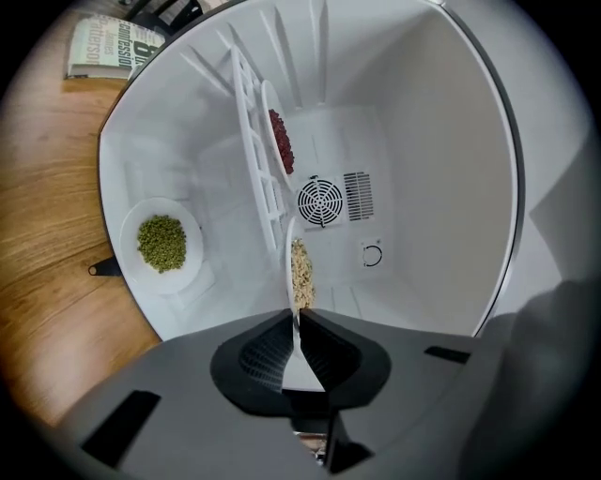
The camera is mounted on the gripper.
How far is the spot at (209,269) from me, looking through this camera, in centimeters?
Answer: approx. 28.4 cm
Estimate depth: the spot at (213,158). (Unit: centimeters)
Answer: approx. 25.3 cm
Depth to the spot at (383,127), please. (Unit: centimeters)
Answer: approx. 18.2 cm
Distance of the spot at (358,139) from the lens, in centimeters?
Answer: approx. 20.9 cm
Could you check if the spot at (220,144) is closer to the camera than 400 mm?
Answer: yes
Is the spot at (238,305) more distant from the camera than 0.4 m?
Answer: no
